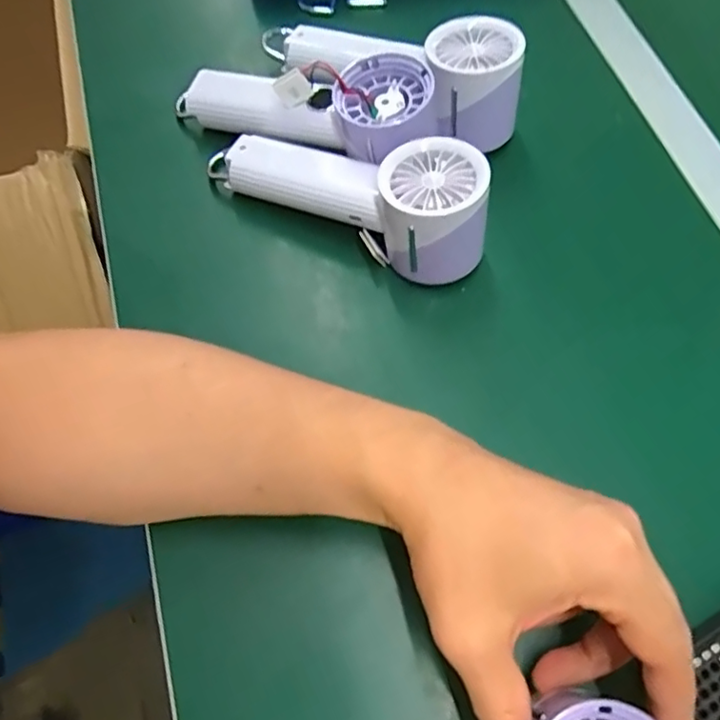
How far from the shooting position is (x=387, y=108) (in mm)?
369

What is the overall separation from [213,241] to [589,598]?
0.320 meters

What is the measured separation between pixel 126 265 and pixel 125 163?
79mm

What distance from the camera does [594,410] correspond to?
1.171 feet

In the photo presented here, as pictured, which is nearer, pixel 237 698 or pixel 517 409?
pixel 237 698

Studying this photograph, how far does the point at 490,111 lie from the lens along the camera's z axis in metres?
0.383

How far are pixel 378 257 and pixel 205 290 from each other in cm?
11.9

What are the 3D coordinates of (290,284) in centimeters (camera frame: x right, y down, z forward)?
(-4.5, -4.9, 38.5)

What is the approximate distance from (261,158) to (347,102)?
2.71 inches

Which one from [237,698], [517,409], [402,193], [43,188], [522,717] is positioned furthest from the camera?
[43,188]

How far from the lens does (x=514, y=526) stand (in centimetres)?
21.8

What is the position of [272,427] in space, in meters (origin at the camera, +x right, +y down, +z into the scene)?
(-0.038, 0.030, 0.258)

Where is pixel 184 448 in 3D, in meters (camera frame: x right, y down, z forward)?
(-0.076, 0.038, 0.256)

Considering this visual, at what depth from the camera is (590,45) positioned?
473 mm

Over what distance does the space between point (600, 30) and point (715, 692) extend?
47.6 cm

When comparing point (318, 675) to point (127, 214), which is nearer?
point (318, 675)

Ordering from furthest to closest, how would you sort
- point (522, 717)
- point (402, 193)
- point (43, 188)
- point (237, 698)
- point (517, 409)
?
1. point (43, 188)
2. point (517, 409)
3. point (402, 193)
4. point (237, 698)
5. point (522, 717)

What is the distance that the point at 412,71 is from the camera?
14.66 inches

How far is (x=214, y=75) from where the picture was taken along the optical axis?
41.2 cm

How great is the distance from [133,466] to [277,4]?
42.6cm

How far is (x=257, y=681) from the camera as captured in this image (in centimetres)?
29.3

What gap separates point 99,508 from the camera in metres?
0.285

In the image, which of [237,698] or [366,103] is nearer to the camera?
[237,698]
